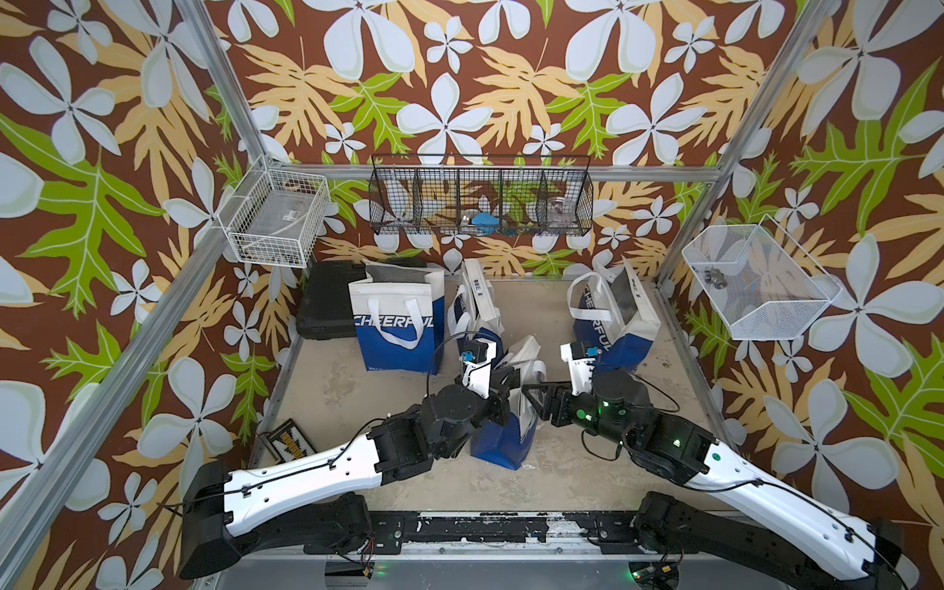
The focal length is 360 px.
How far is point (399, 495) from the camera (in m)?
0.81
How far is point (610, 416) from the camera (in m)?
0.52
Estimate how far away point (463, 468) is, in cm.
85.0
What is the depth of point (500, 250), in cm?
118.0
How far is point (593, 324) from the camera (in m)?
0.92
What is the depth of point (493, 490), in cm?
82.1
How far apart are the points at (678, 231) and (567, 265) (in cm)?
34.8
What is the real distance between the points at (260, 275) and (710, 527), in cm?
111.1
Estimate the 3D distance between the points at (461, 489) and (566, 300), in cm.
52.2
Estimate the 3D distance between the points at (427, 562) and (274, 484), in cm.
44.4
